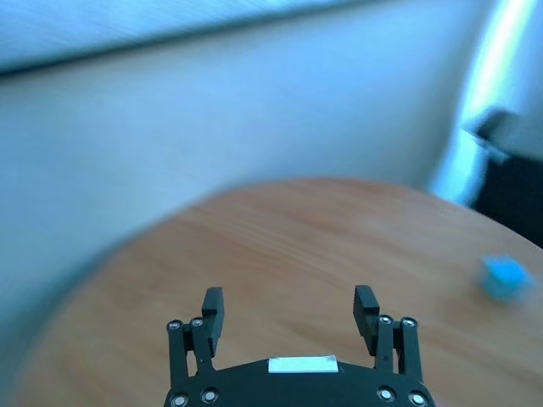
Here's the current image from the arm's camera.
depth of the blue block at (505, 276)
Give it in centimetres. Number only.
33.6
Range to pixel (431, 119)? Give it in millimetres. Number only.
1011
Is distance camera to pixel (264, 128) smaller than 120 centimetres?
yes
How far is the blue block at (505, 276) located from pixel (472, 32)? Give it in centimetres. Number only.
90.2
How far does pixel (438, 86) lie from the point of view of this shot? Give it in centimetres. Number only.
94.9
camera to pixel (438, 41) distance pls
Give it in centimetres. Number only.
84.0
